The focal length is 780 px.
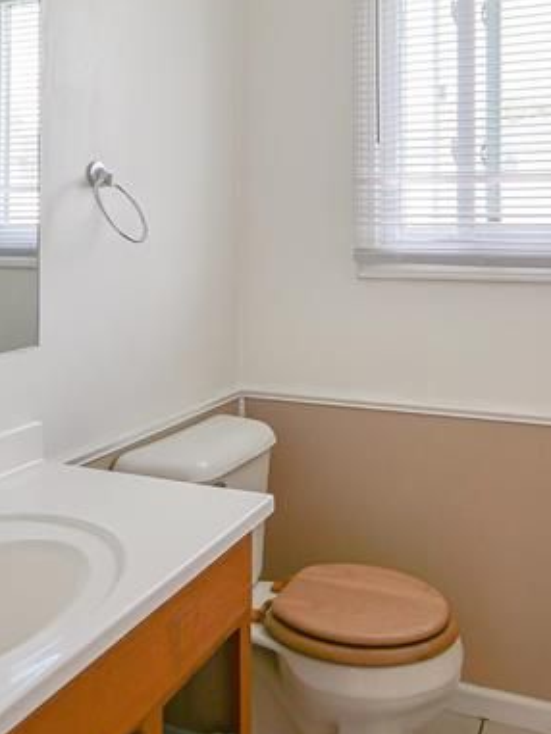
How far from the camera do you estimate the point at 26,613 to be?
1.28 meters

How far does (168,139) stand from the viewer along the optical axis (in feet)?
6.64

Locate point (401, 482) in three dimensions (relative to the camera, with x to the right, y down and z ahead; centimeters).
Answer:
(36, 32, 234)

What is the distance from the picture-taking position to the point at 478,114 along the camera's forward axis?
2.09 meters

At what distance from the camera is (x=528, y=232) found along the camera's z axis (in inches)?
82.2

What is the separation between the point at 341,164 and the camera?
2297 millimetres

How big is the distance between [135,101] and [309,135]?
65 cm

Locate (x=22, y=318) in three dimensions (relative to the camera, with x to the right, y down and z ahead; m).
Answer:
(-0.52, -0.10, 1.60)

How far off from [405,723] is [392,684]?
0.49 ft

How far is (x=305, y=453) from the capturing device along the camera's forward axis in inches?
96.5

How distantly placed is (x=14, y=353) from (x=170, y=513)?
483mm

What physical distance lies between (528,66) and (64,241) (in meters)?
1.31

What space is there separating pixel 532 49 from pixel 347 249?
76cm

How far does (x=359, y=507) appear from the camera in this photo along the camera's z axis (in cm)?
240

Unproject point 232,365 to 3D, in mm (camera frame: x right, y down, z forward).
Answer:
(-136, -17, 2494)

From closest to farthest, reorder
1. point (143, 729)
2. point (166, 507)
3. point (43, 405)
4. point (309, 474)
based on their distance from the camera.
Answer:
point (143, 729) < point (166, 507) < point (43, 405) < point (309, 474)

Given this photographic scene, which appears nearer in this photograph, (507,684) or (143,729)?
(143,729)

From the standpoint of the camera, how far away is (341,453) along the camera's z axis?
240 centimetres

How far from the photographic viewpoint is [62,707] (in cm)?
101

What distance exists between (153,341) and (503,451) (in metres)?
1.00

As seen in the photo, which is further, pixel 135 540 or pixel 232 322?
pixel 232 322

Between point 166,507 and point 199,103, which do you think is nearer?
point 166,507

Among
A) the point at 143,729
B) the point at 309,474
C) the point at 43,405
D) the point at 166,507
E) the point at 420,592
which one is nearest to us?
the point at 143,729
